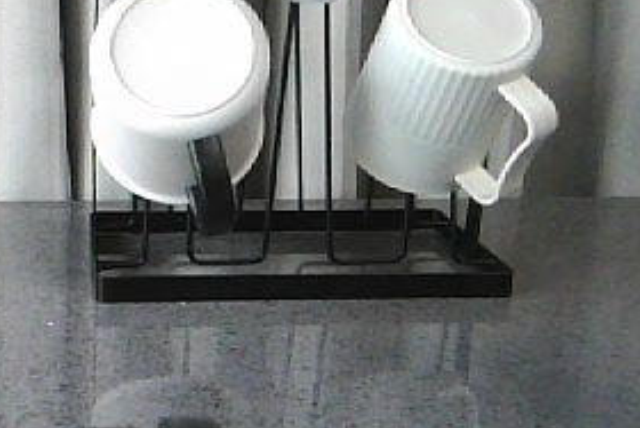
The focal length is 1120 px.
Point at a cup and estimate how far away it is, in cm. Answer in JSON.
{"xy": [442, 81], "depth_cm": 54.6}
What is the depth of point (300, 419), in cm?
45.8
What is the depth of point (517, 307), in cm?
58.8
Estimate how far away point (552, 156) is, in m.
0.828
